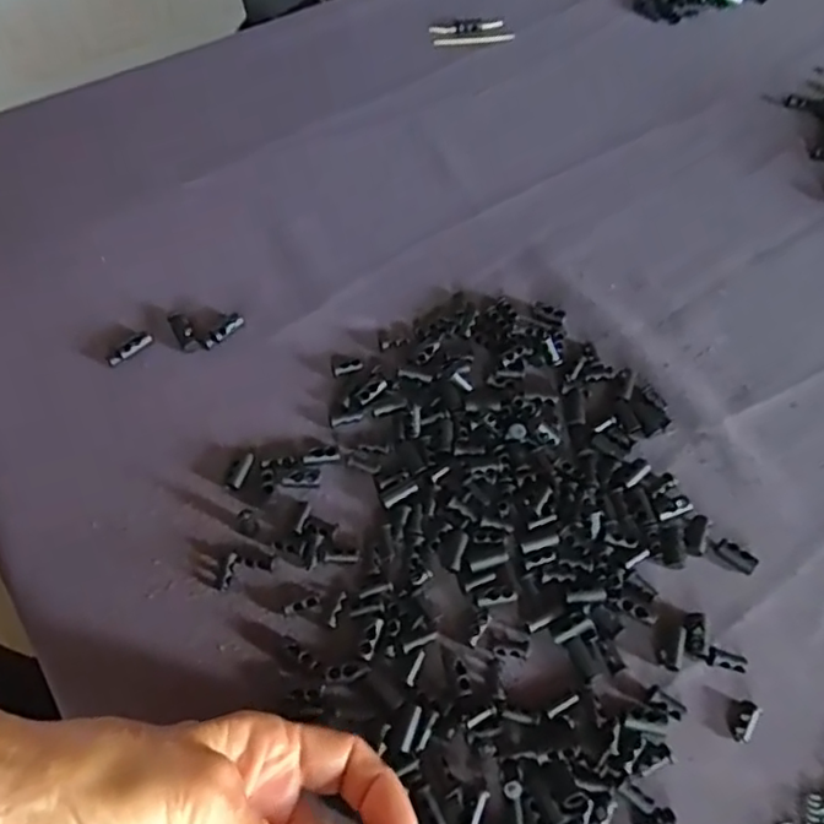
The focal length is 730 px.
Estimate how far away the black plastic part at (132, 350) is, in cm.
36.9
